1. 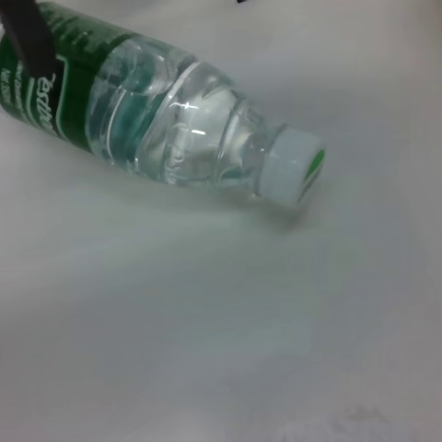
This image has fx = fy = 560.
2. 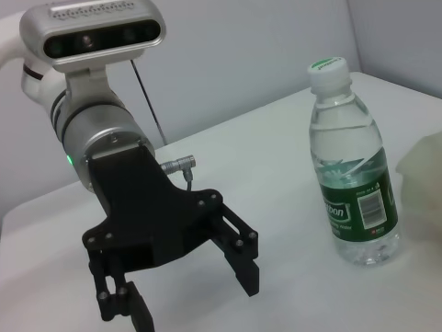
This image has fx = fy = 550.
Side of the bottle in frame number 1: left.
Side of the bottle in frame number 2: right.
